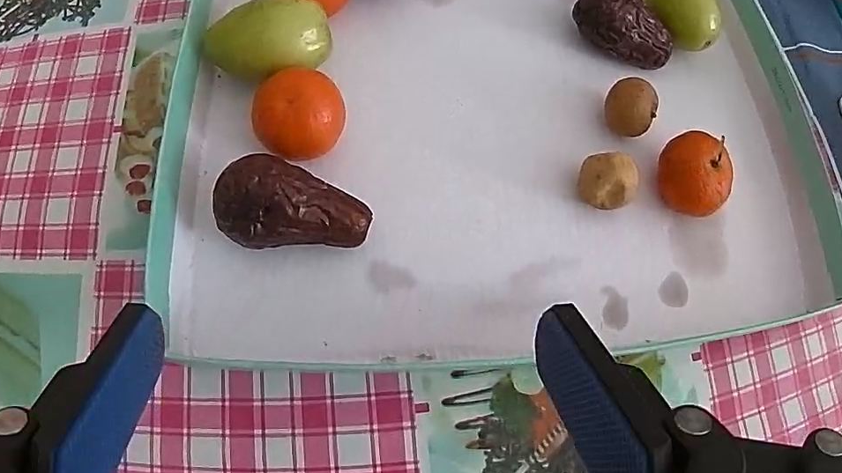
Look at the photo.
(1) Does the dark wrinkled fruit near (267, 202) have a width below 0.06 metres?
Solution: yep
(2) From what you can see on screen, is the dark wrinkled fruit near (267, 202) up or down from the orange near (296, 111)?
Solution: down
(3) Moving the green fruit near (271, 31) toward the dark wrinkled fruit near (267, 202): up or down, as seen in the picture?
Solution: down
